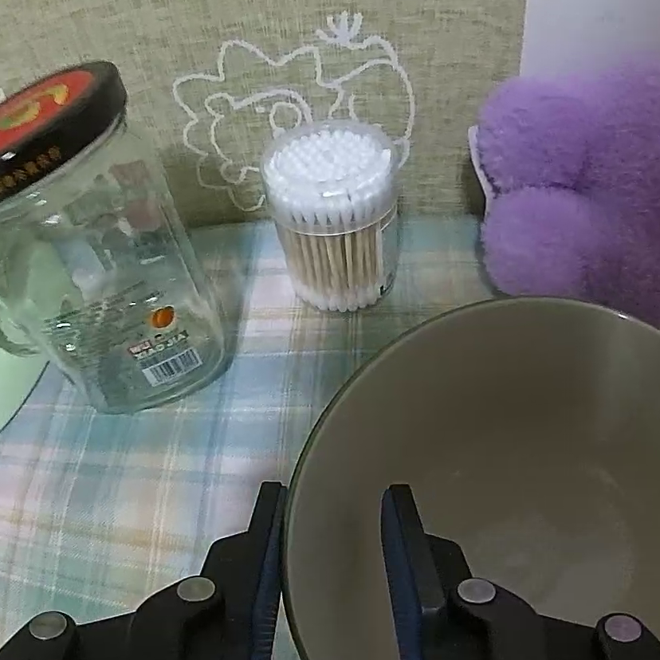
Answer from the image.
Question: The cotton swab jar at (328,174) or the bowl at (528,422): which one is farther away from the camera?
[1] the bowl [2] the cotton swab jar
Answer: [2] the cotton swab jar

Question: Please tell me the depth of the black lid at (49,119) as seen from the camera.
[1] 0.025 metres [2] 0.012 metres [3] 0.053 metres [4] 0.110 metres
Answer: [4] 0.110 metres

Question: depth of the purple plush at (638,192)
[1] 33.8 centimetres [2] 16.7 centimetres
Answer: [2] 16.7 centimetres

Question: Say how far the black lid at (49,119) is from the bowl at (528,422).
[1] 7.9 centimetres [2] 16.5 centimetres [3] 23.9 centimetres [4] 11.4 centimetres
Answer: [2] 16.5 centimetres

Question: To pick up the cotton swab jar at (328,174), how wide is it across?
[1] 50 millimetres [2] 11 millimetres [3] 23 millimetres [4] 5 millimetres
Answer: [1] 50 millimetres

